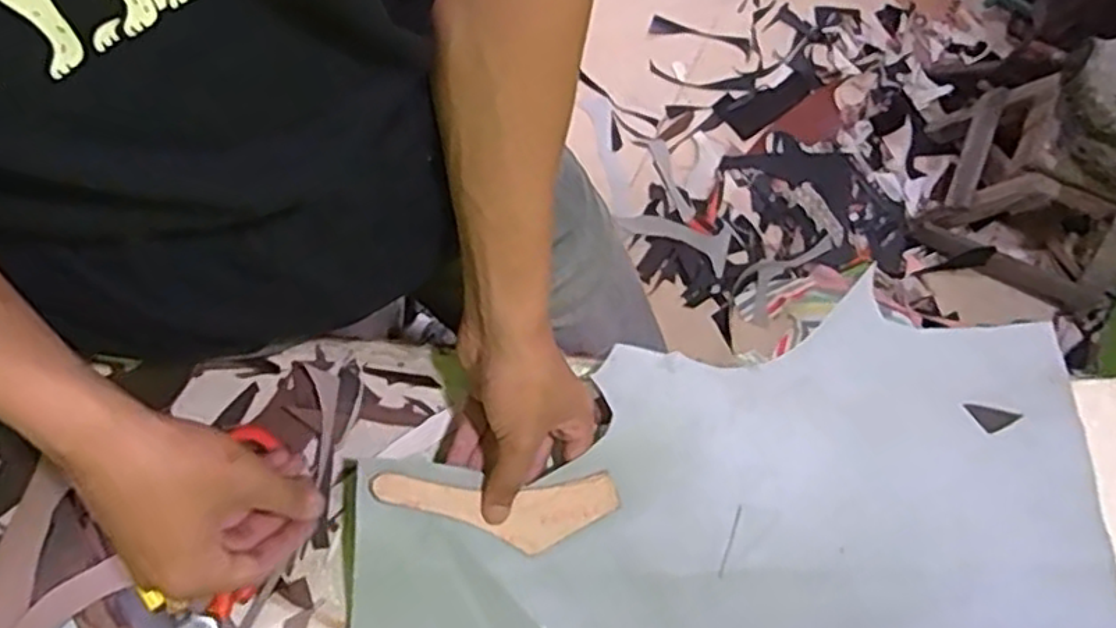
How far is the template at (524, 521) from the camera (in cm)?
50.8
